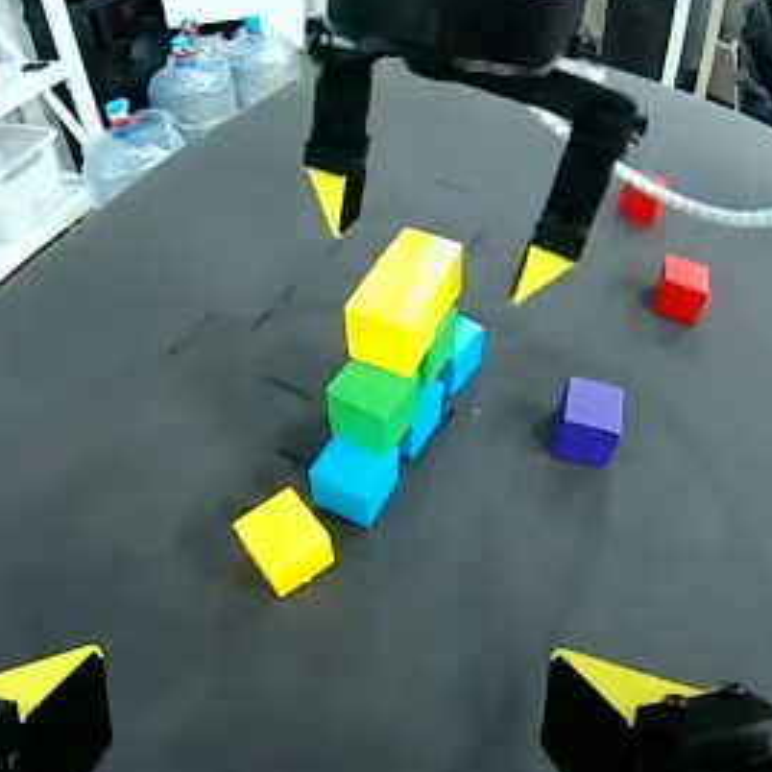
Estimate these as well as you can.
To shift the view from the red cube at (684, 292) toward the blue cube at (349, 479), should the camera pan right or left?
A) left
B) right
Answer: A)
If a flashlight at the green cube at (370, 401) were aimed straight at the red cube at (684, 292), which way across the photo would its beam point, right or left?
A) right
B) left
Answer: A)
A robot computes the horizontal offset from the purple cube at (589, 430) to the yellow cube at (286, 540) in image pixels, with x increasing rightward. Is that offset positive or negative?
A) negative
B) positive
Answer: A)
